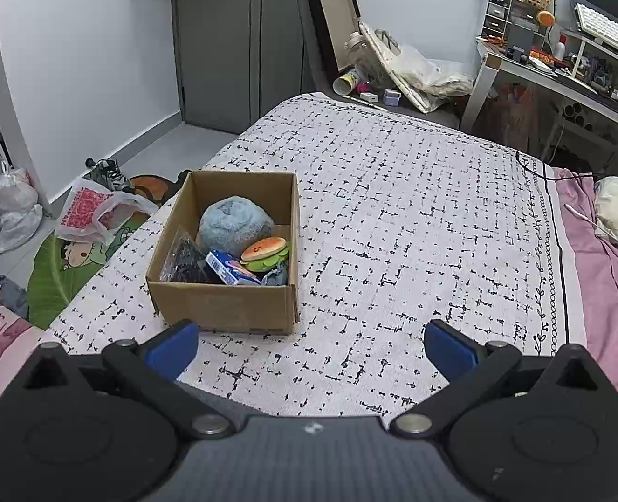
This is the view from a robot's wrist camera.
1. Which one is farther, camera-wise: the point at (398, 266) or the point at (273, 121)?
the point at (273, 121)
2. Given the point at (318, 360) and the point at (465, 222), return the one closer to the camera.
the point at (318, 360)
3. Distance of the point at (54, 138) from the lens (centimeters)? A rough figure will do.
103 centimeters
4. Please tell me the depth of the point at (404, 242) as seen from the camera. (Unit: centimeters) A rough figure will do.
50 centimeters
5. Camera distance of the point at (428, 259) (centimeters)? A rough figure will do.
47 centimeters
